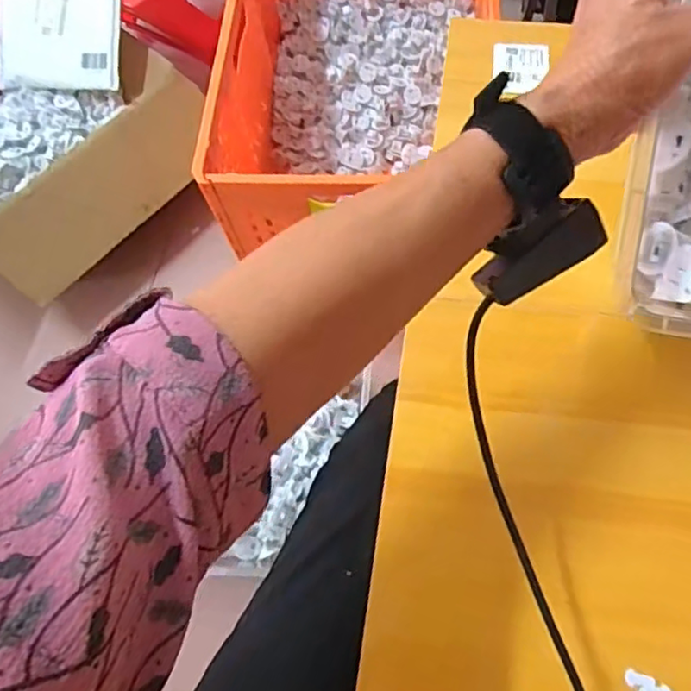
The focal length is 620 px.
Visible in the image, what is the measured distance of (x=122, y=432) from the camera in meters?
0.215

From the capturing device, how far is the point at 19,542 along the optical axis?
0.610ft

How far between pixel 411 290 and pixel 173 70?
36.25 inches

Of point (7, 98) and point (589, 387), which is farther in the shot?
point (7, 98)

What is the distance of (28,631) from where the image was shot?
171 millimetres

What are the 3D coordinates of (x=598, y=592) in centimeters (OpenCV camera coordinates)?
(15.7, 15.0, 38.0)

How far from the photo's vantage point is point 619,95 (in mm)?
265

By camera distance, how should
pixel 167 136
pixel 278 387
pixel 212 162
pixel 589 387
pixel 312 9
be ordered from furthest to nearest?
pixel 312 9 > pixel 167 136 > pixel 212 162 > pixel 589 387 > pixel 278 387

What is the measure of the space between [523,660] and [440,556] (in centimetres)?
7.3

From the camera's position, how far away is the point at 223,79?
0.850 m

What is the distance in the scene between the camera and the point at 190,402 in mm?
219

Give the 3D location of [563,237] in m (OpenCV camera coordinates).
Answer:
(0.114, -0.056, 0.310)

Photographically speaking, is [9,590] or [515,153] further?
[515,153]

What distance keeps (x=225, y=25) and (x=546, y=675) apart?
2.842 feet

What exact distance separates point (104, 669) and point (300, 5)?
119.0cm

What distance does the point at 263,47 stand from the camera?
1.036m

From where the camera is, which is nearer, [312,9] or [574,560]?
[574,560]

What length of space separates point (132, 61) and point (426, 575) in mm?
947

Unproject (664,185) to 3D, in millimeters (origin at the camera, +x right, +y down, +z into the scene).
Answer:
(195, -97, 355)

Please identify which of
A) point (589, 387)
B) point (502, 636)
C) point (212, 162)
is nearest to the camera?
point (502, 636)

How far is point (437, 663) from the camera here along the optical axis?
1.236ft

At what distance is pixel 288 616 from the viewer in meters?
0.454

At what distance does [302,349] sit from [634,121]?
0.189 m
